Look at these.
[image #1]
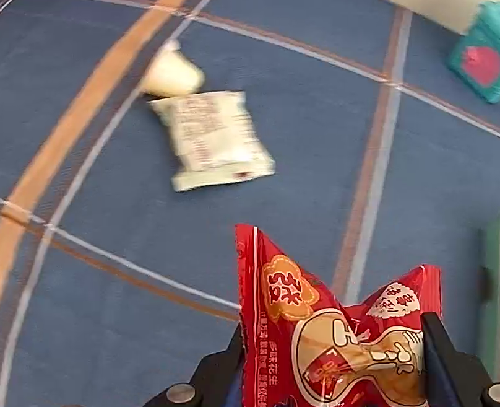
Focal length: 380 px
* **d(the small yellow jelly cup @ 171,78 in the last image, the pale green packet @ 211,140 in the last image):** 5.9 cm
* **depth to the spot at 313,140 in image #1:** 27.9 cm
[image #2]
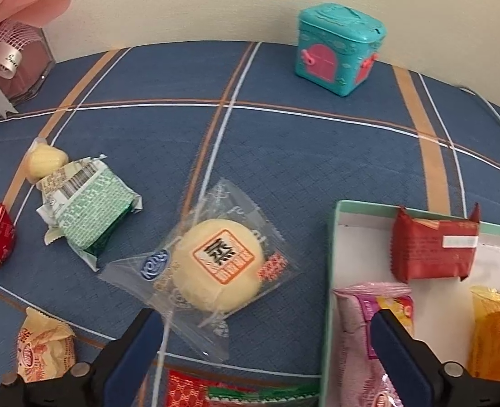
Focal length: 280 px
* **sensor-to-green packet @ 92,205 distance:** 18.0 cm
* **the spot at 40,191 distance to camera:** 22.6 cm
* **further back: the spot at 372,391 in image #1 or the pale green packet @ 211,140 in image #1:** the pale green packet @ 211,140 in image #1
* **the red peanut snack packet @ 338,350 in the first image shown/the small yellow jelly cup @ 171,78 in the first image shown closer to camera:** the red peanut snack packet
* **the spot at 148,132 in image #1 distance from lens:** 26.8 cm
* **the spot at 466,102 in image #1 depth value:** 32.6 cm
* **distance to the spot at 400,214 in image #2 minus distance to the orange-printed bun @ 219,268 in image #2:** 2.4 cm
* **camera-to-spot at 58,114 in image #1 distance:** 26.7 cm
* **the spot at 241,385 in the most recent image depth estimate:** 14.6 cm
